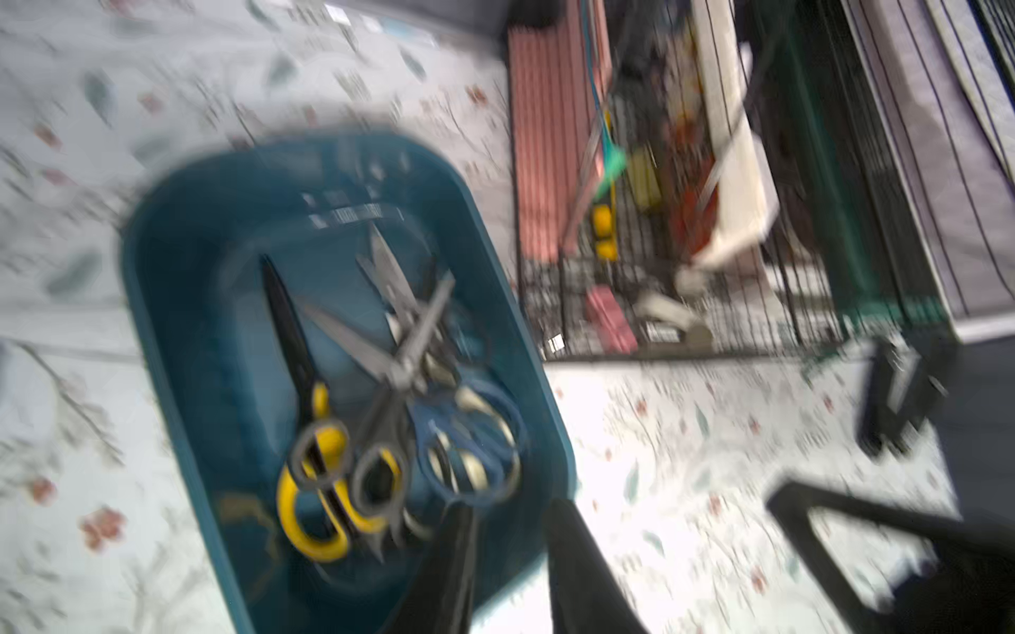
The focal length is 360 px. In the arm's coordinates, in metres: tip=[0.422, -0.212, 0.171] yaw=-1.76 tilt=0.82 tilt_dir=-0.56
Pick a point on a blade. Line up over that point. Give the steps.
Blade: at (368, 355)
Where the gripper would land: (424, 465)
Error right in the picture ≈ -0.039 m
Error up in the picture ≈ 0.063 m
Picture right, in the arm's axes = (cos(yaw), sin(yaw)) = (cos(-1.76), sin(-1.76)) = (-0.188, -0.982)
Picture up, in the arm's axes = (-sin(yaw), cos(yaw)) = (0.982, -0.188)
Move = error right × picture right + error up × picture up = -0.039 × (-0.188, -0.982) + 0.063 × (0.982, -0.188) = (0.069, 0.026) m
Target = tip + move = (0.422, -0.212) + (0.069, 0.026) = (0.491, -0.186) m
Length of the move = √(0.069² + 0.026²) = 0.074 m
Lined up before the move (within 0.02 m)? 0.074 ≥ 0.02, so no
